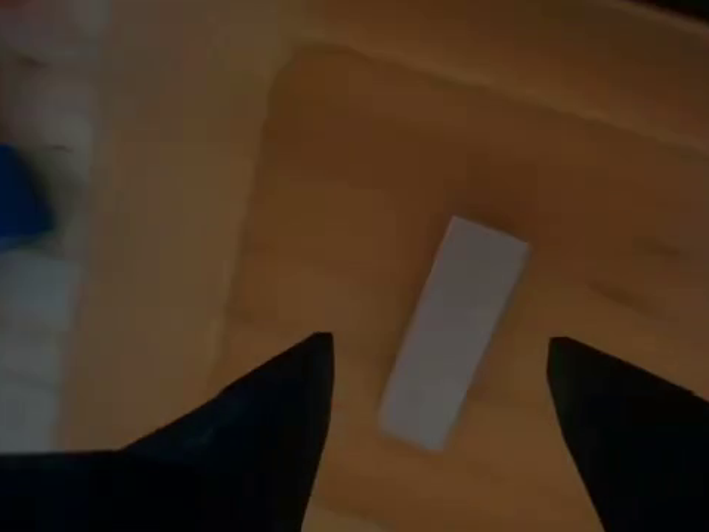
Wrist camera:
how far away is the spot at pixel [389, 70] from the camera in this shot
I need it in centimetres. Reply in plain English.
The spot at pixel [389, 70] is at a depth of 15.4 cm.
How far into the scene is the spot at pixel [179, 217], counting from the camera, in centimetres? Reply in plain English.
Measured from the camera, the spot at pixel [179, 217] is 17.8 cm away.
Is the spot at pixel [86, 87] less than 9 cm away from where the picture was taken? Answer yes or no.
No
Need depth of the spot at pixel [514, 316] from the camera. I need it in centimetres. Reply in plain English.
The distance from the camera to the spot at pixel [514, 316] is 16.2 cm.
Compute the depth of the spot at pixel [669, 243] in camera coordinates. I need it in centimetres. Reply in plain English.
Measured from the camera, the spot at pixel [669, 243] is 14.7 cm away.
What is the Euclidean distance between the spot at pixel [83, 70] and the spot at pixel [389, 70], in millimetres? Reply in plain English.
The spot at pixel [83, 70] and the spot at pixel [389, 70] sit about 106 mm from each other.
